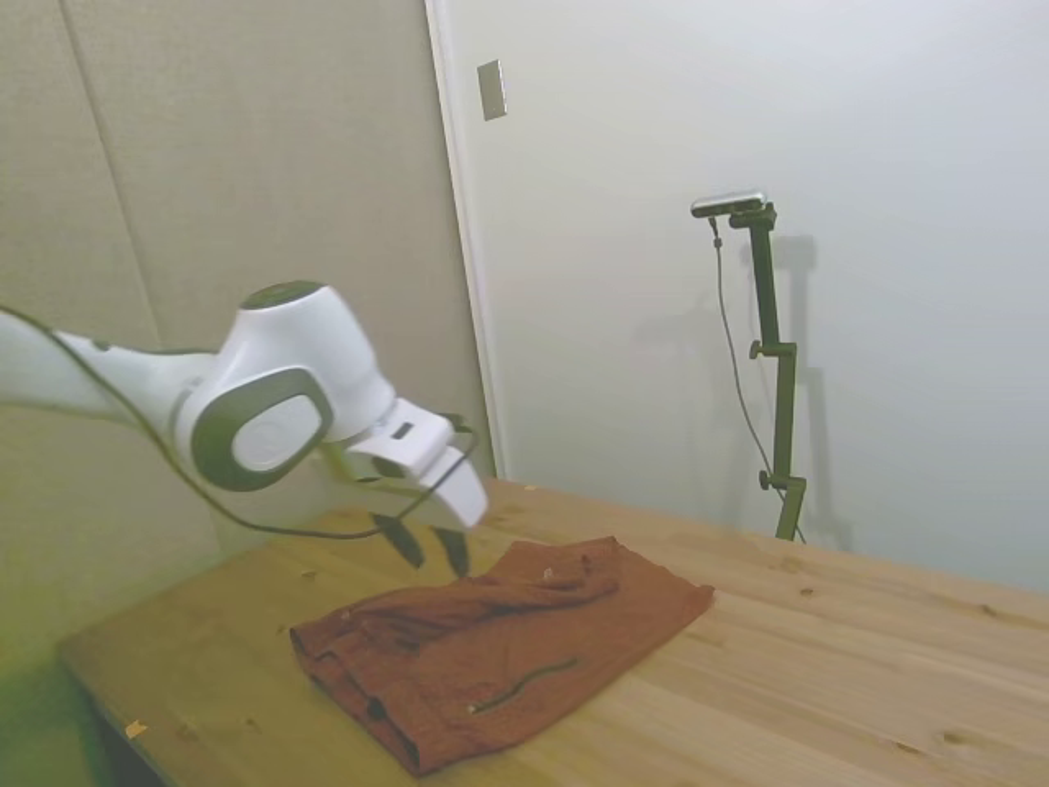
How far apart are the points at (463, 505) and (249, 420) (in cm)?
19.9
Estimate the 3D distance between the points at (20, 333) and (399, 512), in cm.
33.8
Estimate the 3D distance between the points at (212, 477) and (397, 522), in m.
0.24
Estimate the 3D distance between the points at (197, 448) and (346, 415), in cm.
12.1
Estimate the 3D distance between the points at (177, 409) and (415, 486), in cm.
20.8
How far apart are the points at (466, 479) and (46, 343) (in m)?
0.34
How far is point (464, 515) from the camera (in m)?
0.59
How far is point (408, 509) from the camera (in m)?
0.63
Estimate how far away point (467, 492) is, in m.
0.59
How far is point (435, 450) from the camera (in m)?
0.57
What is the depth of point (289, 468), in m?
0.51
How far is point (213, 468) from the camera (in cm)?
48.2
